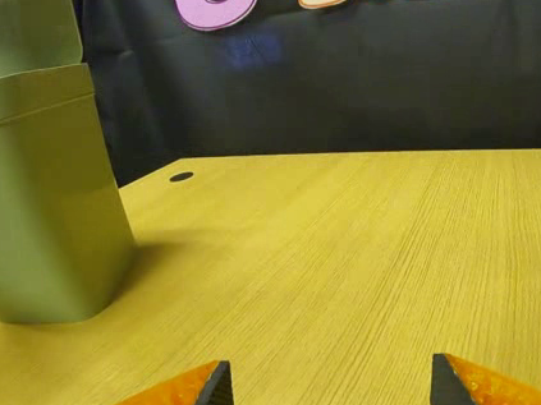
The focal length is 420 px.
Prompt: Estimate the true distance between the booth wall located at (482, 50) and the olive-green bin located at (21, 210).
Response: roughly 0.789 m

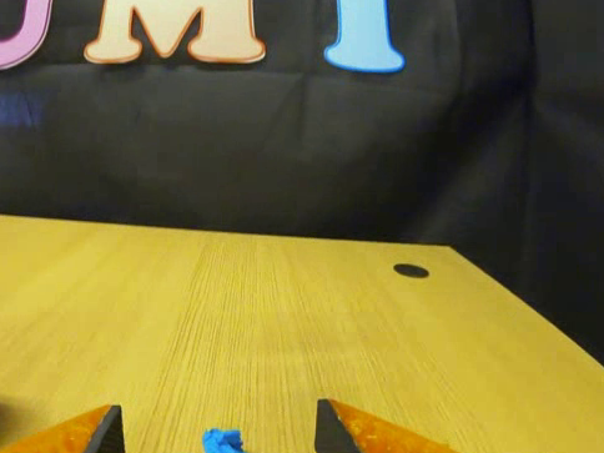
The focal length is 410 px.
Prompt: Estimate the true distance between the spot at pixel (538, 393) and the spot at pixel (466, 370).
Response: roughly 0.083 m

